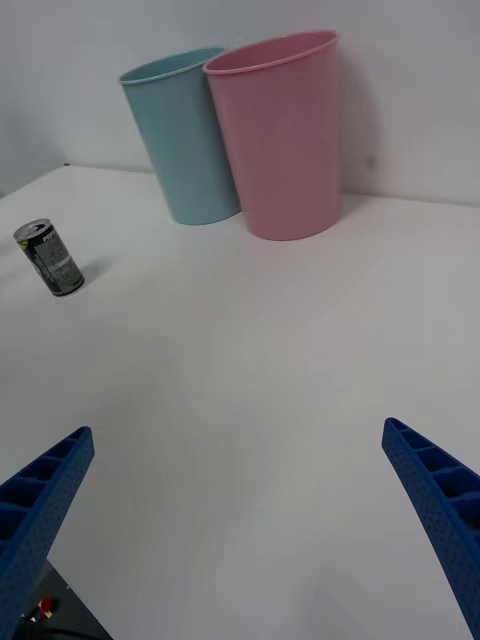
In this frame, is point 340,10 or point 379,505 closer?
point 379,505

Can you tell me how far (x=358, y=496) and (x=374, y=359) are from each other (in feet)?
0.439

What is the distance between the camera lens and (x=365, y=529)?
0.269 m

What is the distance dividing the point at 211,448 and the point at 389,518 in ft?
0.489

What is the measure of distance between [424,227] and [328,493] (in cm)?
37.8

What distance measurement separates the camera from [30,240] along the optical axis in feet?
1.702

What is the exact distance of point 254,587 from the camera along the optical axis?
0.846 ft

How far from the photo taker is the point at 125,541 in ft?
0.981

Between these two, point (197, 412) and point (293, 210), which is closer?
point (197, 412)

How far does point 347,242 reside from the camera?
0.524 m

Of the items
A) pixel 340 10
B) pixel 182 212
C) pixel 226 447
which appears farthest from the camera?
pixel 182 212

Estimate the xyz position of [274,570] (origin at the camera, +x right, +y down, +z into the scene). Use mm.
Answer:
(26, 167, 263)

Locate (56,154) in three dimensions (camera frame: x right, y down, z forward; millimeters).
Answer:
(-513, -482, 1113)

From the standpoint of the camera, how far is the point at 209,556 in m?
0.278

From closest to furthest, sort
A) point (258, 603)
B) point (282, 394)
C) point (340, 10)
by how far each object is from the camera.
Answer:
point (258, 603) < point (282, 394) < point (340, 10)

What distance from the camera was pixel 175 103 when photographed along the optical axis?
52.9 centimetres

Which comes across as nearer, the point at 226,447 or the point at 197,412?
the point at 226,447

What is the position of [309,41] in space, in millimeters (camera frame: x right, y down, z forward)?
(91, -350, 482)

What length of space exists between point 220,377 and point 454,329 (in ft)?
0.766

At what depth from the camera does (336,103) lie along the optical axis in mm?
475

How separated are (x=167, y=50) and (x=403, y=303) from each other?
573 millimetres

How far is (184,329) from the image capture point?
0.468 meters

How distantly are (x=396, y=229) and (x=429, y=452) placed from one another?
46.0 cm
